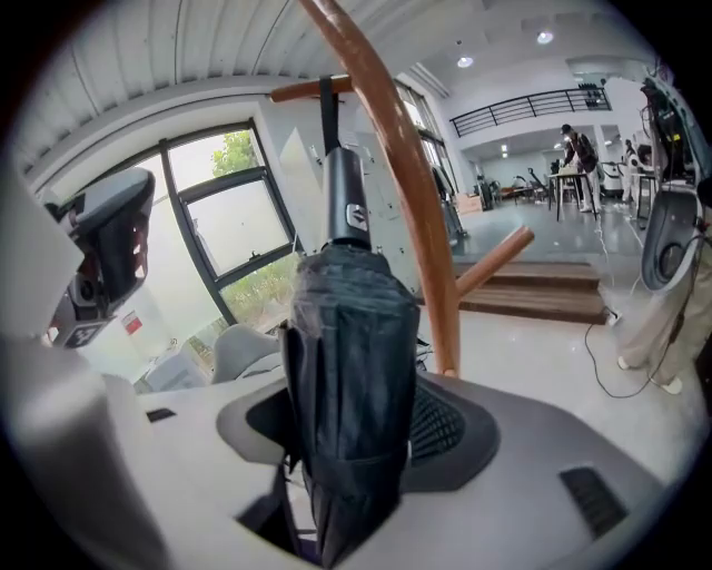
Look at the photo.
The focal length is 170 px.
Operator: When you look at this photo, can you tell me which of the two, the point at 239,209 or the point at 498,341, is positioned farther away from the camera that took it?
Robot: The point at 239,209
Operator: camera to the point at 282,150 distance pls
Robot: 1.20 m
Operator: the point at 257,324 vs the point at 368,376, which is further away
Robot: The point at 257,324
